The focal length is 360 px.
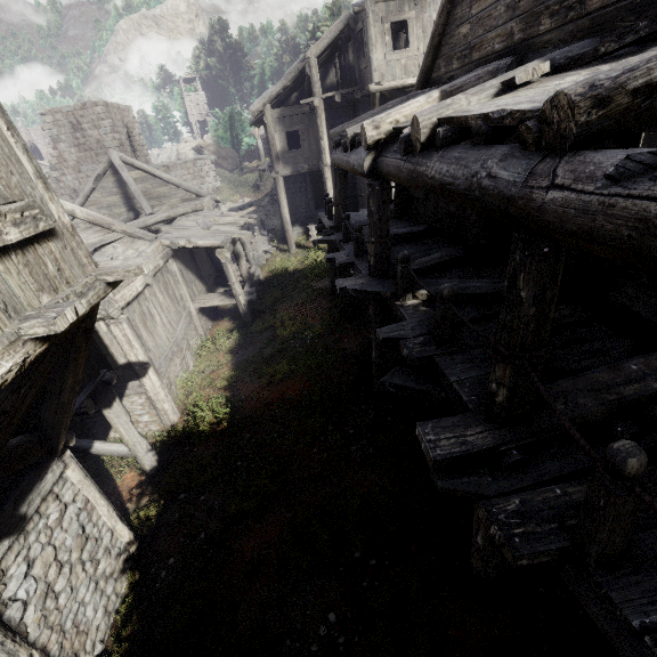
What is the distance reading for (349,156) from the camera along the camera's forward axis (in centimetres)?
811

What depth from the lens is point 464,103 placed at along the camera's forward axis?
4.33 meters

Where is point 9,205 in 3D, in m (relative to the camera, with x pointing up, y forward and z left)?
(1.19, 3.61, 3.11)

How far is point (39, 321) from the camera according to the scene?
336 cm

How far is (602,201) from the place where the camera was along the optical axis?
79.0 inches

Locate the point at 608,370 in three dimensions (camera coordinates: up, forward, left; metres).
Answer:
(-0.43, 3.68, -2.85)

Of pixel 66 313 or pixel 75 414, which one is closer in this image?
pixel 66 313

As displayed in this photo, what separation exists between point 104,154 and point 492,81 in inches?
1200

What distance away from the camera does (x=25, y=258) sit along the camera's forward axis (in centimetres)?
376

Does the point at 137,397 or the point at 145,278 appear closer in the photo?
the point at 137,397

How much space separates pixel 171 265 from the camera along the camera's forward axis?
1439 centimetres

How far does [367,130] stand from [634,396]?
16.8 ft

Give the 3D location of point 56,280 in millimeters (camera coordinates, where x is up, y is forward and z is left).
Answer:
(538, 4120, 3040)

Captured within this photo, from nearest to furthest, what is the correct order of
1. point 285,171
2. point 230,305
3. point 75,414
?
point 75,414
point 230,305
point 285,171

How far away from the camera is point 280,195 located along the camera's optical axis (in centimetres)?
2096

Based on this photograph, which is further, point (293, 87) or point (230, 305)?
point (293, 87)

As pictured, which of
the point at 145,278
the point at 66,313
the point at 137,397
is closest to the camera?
the point at 66,313

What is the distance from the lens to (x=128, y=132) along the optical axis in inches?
1152

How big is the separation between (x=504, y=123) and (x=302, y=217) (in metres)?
21.6

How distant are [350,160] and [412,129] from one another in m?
3.46

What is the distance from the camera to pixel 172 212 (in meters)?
17.1

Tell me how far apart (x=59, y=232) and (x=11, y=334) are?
1.68 m

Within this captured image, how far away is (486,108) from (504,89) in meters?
1.18
